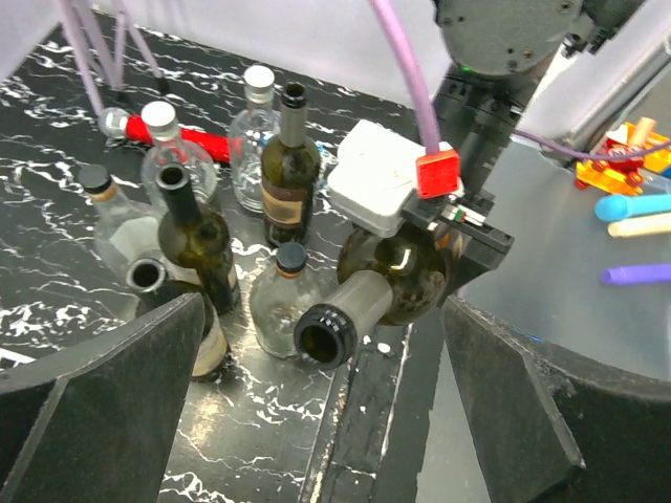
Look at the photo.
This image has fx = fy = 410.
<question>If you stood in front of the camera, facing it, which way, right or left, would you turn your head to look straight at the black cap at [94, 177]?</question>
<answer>Right.</answer>
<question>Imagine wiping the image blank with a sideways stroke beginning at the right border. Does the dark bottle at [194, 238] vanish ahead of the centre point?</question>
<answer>No.</answer>
